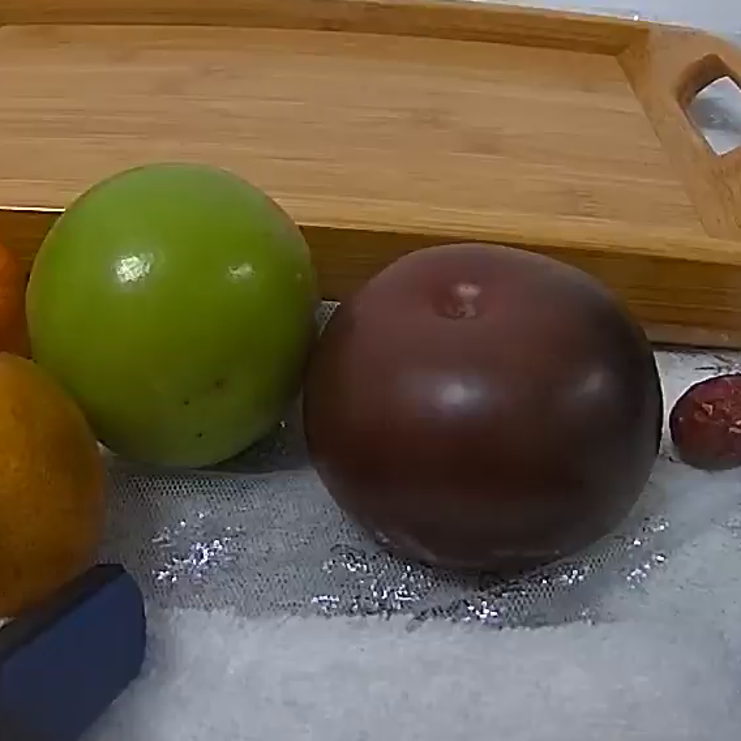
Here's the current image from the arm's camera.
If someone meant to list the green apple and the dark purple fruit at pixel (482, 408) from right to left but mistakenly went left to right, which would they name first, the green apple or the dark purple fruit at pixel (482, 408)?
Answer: The green apple
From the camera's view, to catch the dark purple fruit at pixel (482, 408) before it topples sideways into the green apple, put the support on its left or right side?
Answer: Left
